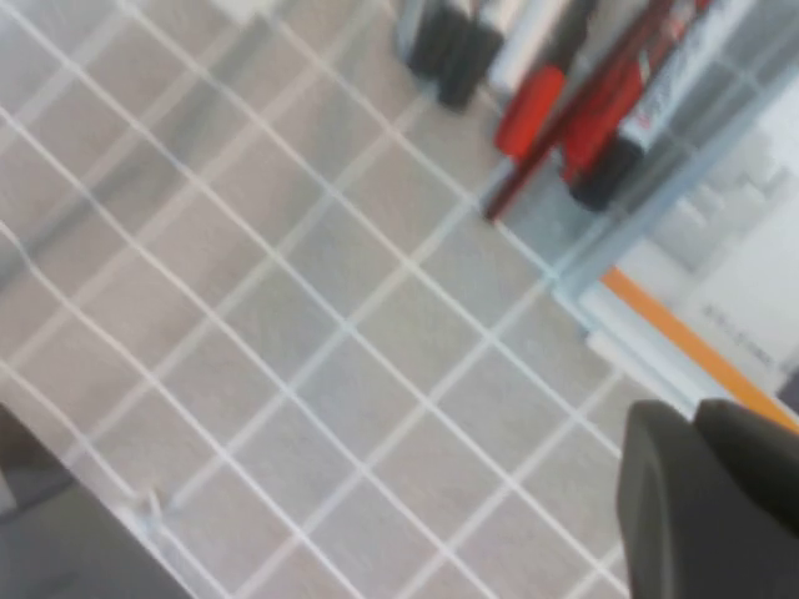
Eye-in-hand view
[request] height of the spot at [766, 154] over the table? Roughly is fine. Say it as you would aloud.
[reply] four centimetres
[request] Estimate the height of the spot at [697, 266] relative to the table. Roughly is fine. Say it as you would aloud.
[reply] four centimetres
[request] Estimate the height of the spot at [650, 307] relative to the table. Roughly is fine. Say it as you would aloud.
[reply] four centimetres
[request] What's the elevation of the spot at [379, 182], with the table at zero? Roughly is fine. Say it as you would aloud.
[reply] zero centimetres
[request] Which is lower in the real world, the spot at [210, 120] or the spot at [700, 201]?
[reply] the spot at [210, 120]
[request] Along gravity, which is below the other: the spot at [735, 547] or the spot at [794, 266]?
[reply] the spot at [794, 266]
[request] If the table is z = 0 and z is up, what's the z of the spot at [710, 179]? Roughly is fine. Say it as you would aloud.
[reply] four centimetres
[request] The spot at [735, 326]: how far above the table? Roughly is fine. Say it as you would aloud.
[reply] four centimetres
